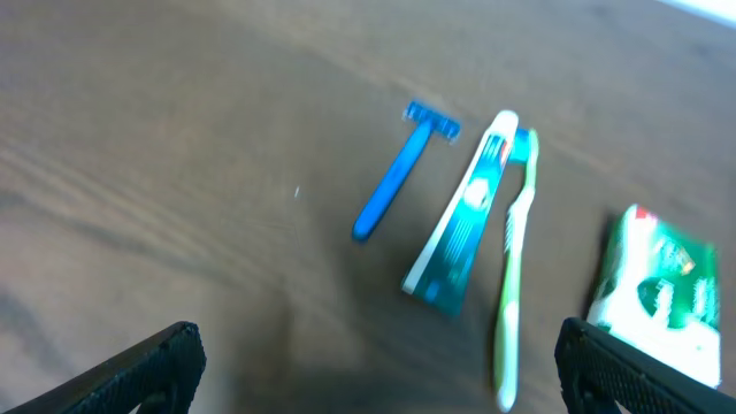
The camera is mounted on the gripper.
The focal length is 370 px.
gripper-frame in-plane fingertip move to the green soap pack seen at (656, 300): right by 14.7 centimetres / down by 5.4 centimetres
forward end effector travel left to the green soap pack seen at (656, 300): 7.9 centimetres
